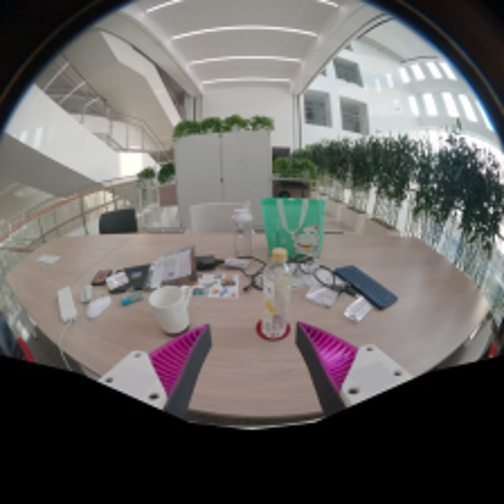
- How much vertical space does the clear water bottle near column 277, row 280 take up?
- It stands 8.4 inches high.
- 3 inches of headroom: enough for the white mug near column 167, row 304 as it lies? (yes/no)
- No.
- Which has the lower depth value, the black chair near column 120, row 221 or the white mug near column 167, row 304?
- The white mug is nearer the lens.
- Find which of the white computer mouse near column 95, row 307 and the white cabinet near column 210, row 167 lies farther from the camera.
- I think the white cabinet.
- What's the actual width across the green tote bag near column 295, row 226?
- roughly 9.3 inches
